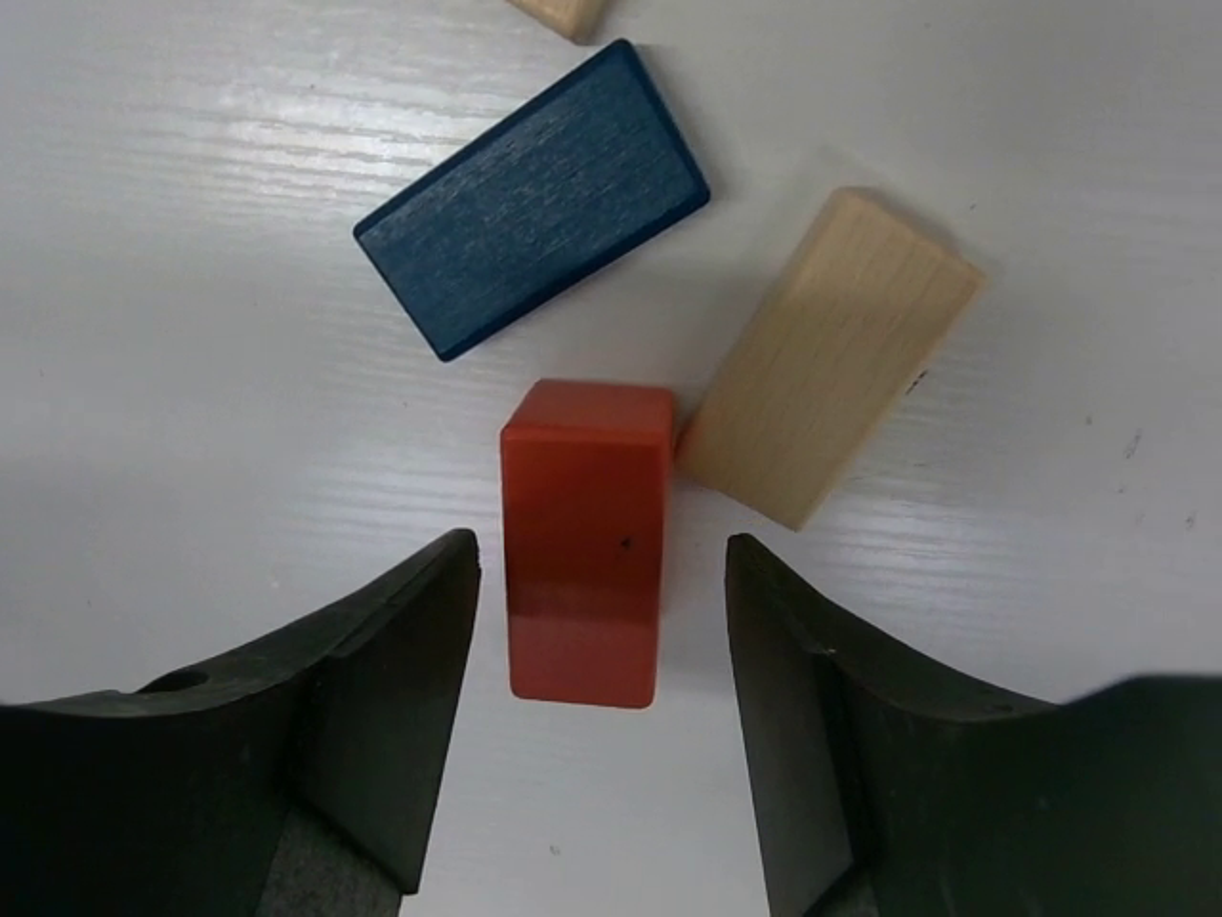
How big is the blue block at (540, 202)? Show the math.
Physical size ≈ 5.8 cm
Edges: (399, 297), (669, 117)
Apparent size = √((669 − 399)² + (297 − 117)²) = 324 px
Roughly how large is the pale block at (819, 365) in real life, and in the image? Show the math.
Physical size ≈ 5.9 cm
Edges: (729, 495), (915, 229)
Apparent size = √((915 − 729)² + (495 − 229)²) = 325 px
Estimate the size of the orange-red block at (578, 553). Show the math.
Physical size ≈ 6.5 cm
Edges: (568, 701), (591, 383)
Apparent size = √((591 − 568)² + (701 − 383)²) = 319 px
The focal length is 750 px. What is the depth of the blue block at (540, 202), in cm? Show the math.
Depth = focal length × physical size / apparent size = 750 × 5.8 / 324 = 13.4 cm
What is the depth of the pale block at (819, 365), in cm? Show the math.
Depth = focal length × physical size / apparent size = 750 × 5.9 / 325 = 13.6 cm
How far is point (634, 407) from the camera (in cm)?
14.2
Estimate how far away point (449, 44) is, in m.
0.13
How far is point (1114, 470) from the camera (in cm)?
15.3
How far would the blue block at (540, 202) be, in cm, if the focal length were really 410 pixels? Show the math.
Depth = focal length × physical size / apparent size = 410 × 5.8 / 324 = 7.3 cm
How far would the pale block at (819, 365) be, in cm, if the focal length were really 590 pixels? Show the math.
Depth = focal length × physical size / apparent size = 590 × 5.9 / 325 = 10.7 cm
